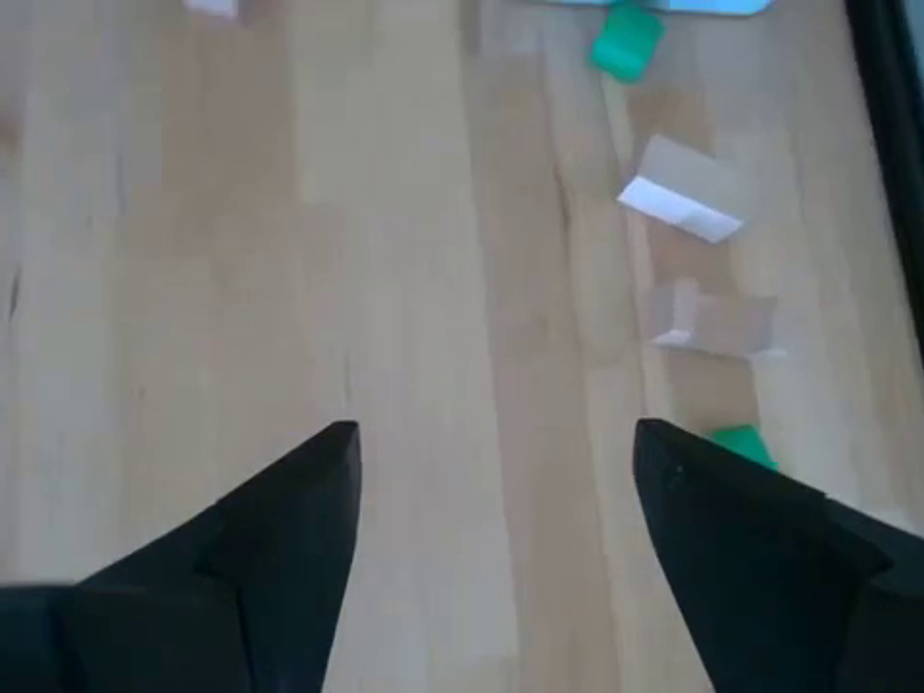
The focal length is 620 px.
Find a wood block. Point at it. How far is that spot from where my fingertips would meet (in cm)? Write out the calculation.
Where the fingertips would meet: at (496, 448), depth: about 10.9 cm
Wood block: at (684, 191), depth: about 32.0 cm
Forward = object depth - fingertip depth = 32.0 - 10.9 = 21.1 cm
Right of the fingertips: about 11.8 cm
Down from the fingertips: about -9.6 cm
Total distance = sqrt(forward^2 + right^2 + down^2) = sqrt(21.1^2 + 11.8^2 + (-9.6)^2) = 26.0 cm
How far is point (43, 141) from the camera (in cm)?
33.1
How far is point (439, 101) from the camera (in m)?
0.350
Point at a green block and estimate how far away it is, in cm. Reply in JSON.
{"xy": [624, 47], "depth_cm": 34.8}
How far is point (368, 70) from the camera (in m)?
0.350
